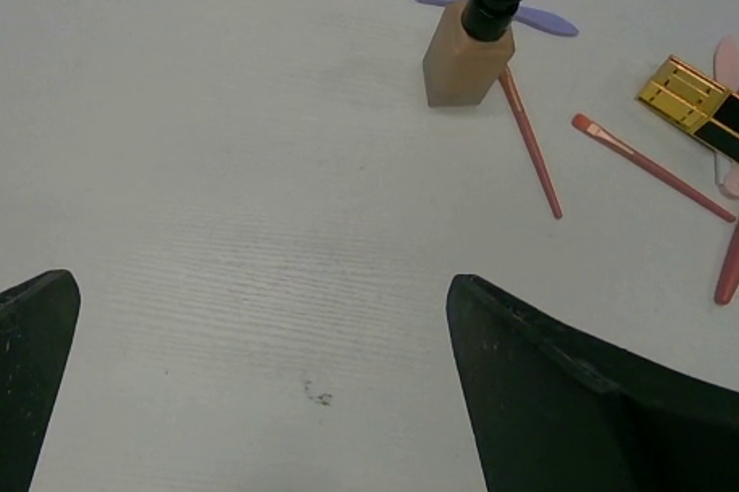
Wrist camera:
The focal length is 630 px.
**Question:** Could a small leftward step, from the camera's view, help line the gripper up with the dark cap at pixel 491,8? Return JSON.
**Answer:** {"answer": "no"}

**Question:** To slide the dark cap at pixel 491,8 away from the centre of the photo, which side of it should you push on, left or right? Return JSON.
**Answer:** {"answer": "left"}

